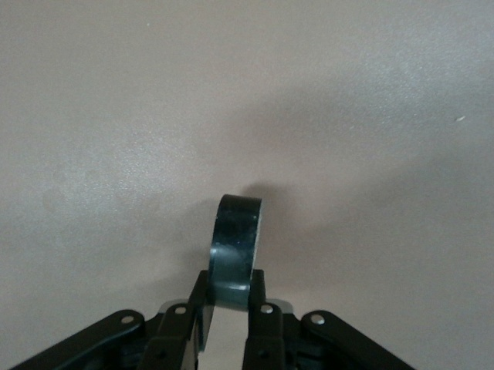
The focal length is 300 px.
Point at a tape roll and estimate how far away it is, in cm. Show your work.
Position in the image: (235, 250)
Opposite edges: (224, 307), (241, 196)
Span in pixels = √((241 - 224)² + (307 - 196)²) = 112 px
Real span ≈ 5.0 cm
Depth = focal length × real span / span in pixels = 300 × 5.0 / 112 = 13.4 cm
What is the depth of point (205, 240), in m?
0.171
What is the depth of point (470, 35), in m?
0.155
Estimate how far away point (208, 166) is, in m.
0.166
